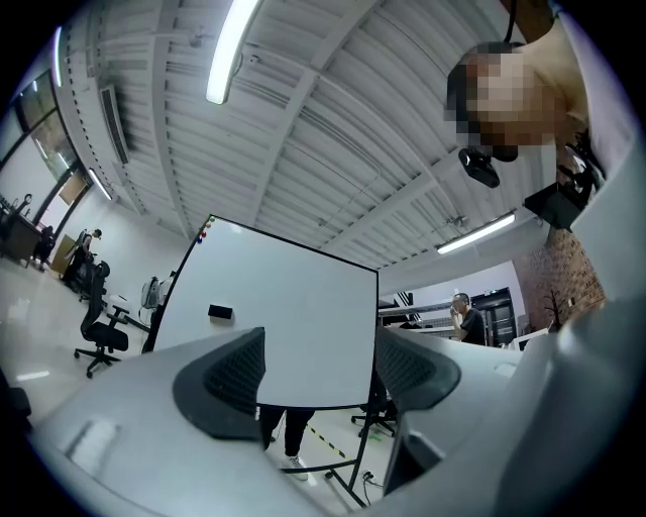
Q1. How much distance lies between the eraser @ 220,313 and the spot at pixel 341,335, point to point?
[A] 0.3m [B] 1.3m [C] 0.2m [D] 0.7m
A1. D

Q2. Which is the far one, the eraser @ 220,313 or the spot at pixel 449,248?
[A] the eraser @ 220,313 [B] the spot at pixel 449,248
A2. B

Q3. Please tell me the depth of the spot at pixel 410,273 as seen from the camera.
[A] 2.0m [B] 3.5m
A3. B

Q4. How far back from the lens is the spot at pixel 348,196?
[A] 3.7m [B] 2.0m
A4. B

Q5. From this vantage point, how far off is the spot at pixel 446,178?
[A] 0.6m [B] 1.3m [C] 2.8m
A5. B

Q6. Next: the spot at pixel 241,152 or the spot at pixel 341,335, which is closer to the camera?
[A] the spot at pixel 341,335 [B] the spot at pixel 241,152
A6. A

